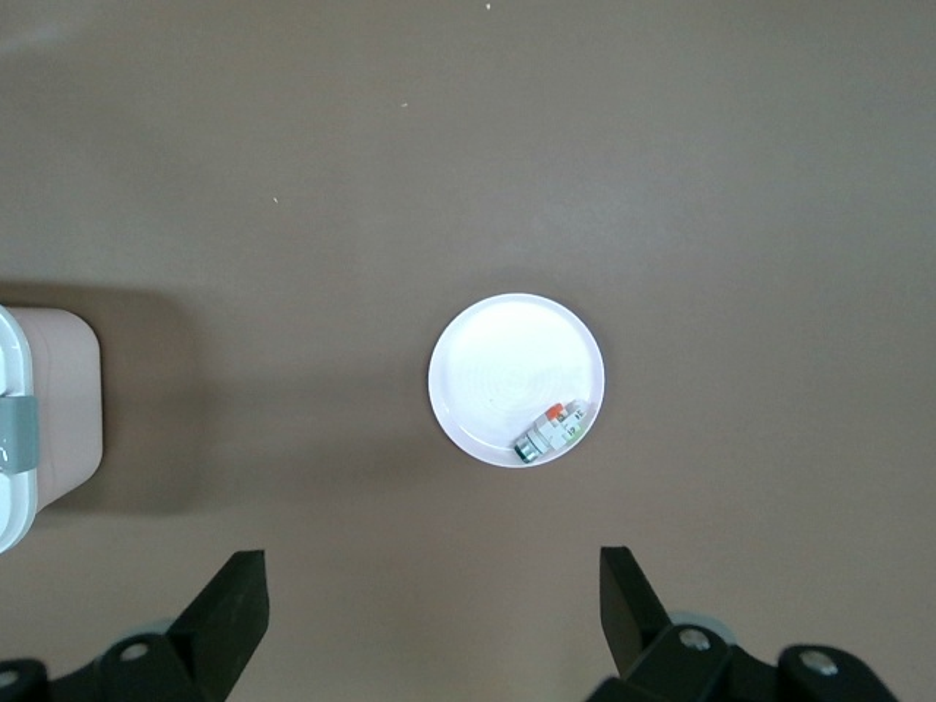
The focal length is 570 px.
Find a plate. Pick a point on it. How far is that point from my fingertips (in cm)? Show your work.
Where the fingertips would meet: at (434, 559), depth ≈ 16.4 cm
Plate: at (515, 357), depth ≈ 60.4 cm
Ahead = object depth − fingertip depth = 60.4 − 16.4 = 44.0 cm
Right of the fingertips ≈ 5.8 cm
Down from the fingertips ≈ -5.5 cm
Distance = √(ahead² + right² + down²) = √(44.0² + 5.8² + (-5.5)²) = 44.7 cm
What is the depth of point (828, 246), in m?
0.585
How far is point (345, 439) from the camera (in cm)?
62.1
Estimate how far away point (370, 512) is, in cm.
63.0
